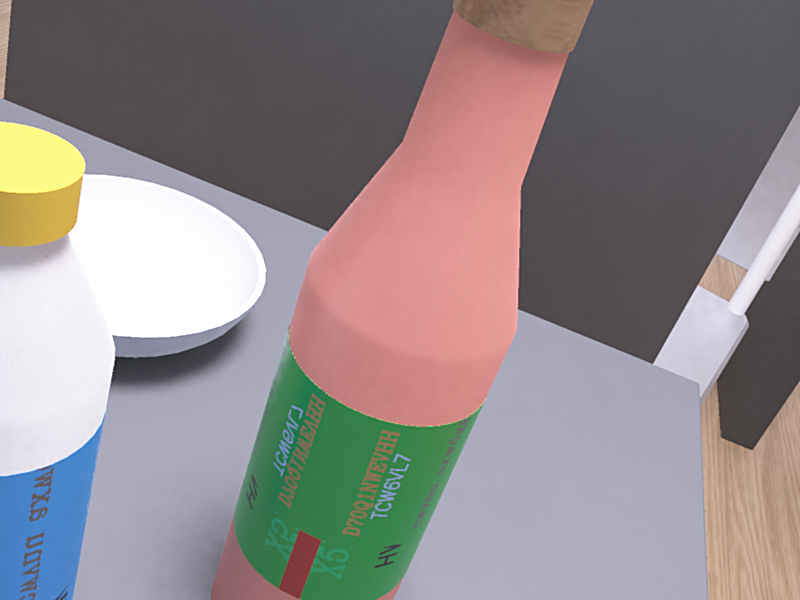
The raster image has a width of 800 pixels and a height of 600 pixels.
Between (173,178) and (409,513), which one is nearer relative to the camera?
(409,513)

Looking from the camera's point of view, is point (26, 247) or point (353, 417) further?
point (353, 417)

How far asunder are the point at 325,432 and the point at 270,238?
0.952ft

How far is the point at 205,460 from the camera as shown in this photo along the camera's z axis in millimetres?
374

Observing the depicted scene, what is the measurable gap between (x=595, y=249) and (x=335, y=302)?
1.593 feet

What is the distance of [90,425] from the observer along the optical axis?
0.227 m

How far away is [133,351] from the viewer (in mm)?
380

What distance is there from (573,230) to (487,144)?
0.485 metres

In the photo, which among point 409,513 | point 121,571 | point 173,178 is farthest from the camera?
point 173,178

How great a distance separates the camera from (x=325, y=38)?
0.670 m

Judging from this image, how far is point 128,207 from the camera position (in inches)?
18.52

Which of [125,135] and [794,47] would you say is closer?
[794,47]

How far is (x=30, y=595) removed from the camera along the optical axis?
24.4 centimetres

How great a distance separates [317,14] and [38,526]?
1.655ft

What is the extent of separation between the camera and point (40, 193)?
0.623 feet

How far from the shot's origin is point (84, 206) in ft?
1.513

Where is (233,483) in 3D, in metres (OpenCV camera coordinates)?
(-0.065, 0.072, 0.368)

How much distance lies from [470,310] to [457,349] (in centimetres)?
1.0

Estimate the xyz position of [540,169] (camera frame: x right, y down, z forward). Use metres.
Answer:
(0.101, -0.094, 0.675)

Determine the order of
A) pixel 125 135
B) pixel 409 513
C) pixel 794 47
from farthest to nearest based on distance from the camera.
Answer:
pixel 125 135, pixel 794 47, pixel 409 513

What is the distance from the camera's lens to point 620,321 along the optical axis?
2.348 ft

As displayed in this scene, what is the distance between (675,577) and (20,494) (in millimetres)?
284

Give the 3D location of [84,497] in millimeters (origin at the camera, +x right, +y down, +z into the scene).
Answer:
(-82, 52, 245)
